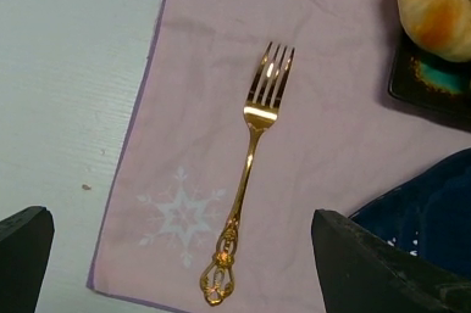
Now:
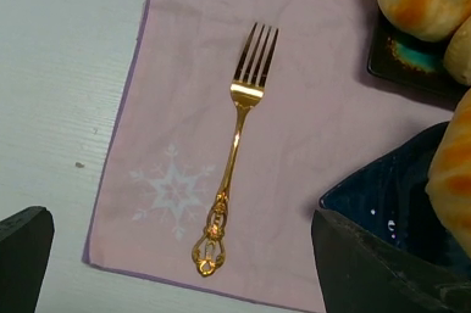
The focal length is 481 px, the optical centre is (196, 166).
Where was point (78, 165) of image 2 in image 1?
[85, 187]
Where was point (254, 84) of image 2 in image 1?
[268, 106]
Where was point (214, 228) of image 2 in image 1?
[223, 255]
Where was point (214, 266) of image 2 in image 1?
[222, 294]
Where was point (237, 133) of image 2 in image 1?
[249, 156]
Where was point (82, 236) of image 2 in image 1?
[87, 261]
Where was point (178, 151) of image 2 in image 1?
[188, 175]
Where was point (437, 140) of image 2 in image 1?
[463, 167]
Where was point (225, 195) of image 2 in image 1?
[235, 221]
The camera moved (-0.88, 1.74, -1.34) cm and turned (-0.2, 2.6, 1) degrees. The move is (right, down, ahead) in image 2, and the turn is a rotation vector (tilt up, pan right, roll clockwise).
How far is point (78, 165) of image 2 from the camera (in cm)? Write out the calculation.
Match in image 1: (85, 187)
Lens distortion: small
Without the rotation = (85, 187) rotated by (0.2, -2.6, -1) degrees = (62, 188)
Disparity in y = 188 − 165 = 23 px
Pixels from centre = 188 − 166 = 22 px
Depth = (focal length × move down − pixels from centre × move ahead) ÷ disparity = (481 × 1.74 − 22 × (-1.34)) ÷ 23 = (836.94 − (-29.48)) ÷ 23 = 866.42 ÷ 23 = 37.7 cm
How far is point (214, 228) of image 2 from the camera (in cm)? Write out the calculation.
Match in image 1: (223, 255)
Lens distortion: small
Without the rotation = (223, 255) rotated by (0.2, -2.6, -1) degrees = (203, 253)
Disparity in y = 253 − 228 = 25 px
Pixels from centre = 253 − 166 = 87 px
Depth = (focal length × move down − pixels from centre × move ahead) ÷ disparity = (481 × 1.74 − 87 × (-1.34)) ÷ 25 = (836.94 − (-116.58)) ÷ 25 = 953.52 ÷ 25 = 38.1 cm
